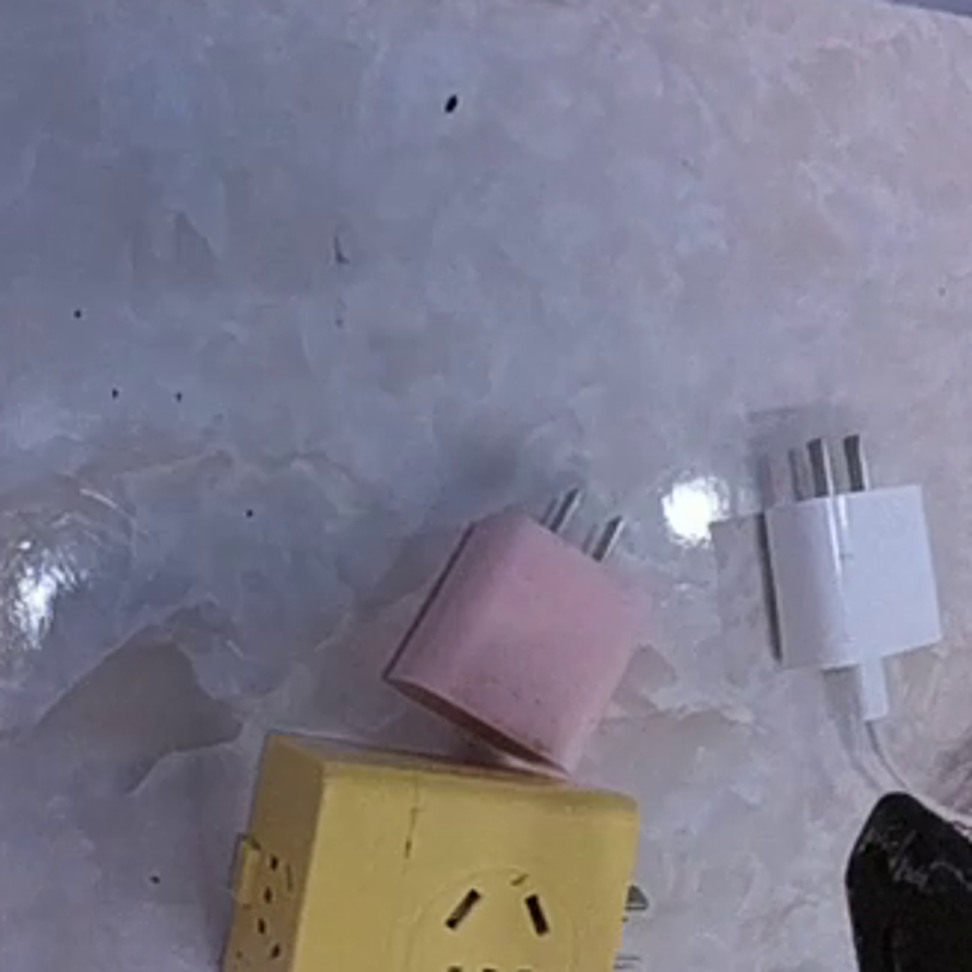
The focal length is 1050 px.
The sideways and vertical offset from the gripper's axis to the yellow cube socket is 0.5 cm to the right and 6.2 cm down.
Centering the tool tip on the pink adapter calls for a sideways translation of 2.6 cm to the right.
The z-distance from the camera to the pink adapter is 20.6 cm.
